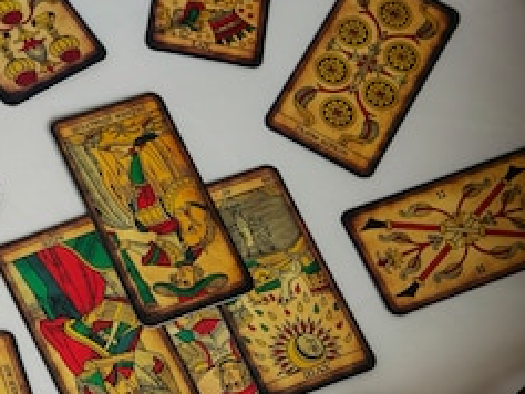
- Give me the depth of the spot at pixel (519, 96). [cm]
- 115.4 cm
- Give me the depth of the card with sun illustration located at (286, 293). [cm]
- 109.0 cm
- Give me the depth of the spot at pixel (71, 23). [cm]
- 114.8 cm
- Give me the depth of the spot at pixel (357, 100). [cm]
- 114.4 cm
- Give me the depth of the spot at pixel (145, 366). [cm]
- 106.7 cm
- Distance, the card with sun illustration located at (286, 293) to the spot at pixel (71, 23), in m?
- 0.184 m
